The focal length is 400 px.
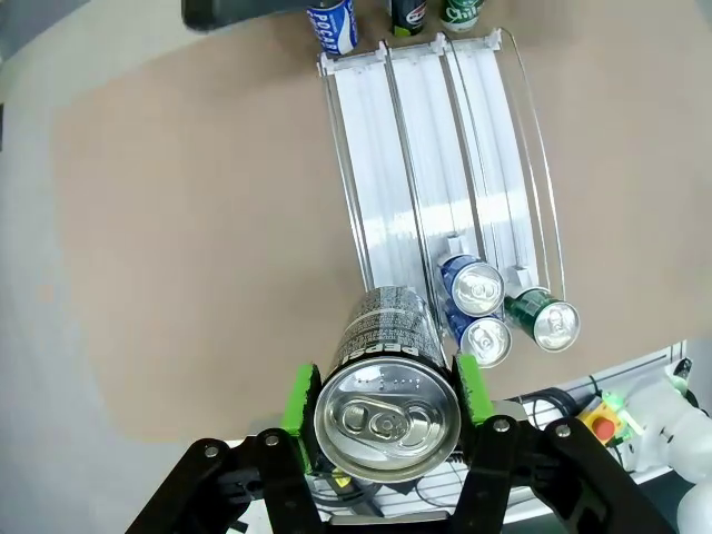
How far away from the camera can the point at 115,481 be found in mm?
1532

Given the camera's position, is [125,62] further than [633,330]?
Yes

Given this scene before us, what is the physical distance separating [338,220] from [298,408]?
1.324 ft

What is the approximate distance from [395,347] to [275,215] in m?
0.41

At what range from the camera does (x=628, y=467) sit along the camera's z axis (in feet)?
2.13

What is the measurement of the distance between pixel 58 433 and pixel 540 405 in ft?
6.84

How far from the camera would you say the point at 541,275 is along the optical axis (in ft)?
1.65

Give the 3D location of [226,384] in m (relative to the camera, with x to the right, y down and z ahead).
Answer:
(-0.190, 0.164, 0.557)

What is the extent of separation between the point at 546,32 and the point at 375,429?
22.51 inches

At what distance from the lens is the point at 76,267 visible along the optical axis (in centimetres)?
55.3

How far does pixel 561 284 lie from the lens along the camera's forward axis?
50.2 centimetres

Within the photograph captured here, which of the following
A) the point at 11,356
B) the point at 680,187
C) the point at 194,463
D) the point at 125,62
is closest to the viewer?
the point at 194,463

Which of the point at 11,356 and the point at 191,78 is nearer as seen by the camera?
the point at 191,78

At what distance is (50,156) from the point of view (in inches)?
20.87

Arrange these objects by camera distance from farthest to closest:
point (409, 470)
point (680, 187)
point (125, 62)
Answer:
1. point (125, 62)
2. point (680, 187)
3. point (409, 470)

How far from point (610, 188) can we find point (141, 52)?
2.476 feet

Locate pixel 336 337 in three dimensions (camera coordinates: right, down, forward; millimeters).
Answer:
(-26, 87, 534)

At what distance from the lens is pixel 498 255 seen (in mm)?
492

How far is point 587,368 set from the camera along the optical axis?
0.52m

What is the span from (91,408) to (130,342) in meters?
1.26

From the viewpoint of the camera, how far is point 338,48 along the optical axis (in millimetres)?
447

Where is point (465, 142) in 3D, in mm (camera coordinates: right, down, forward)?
(139, -163, 479)
